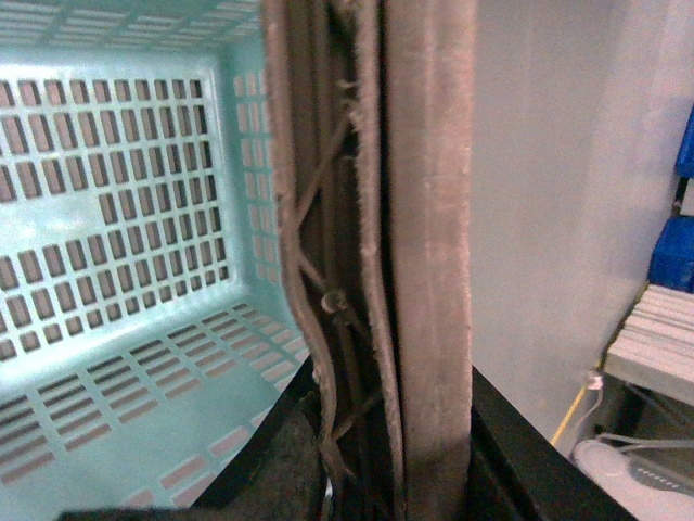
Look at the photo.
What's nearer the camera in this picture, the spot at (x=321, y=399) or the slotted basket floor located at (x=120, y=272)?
Pretty sure it's the spot at (x=321, y=399).
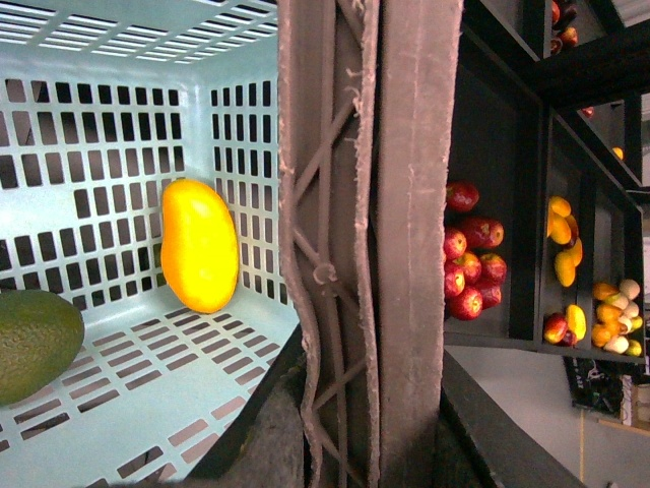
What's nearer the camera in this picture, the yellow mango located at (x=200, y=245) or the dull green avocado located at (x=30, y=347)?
Pretty sure it's the dull green avocado.
